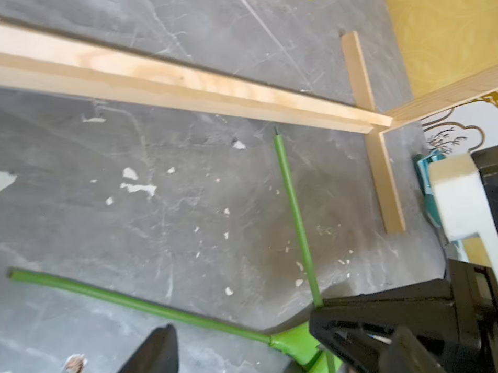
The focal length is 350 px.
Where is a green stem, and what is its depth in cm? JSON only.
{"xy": [19, 274], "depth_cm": 17.3}
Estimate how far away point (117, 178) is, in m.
0.22
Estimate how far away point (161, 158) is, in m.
0.25
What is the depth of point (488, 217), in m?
0.14
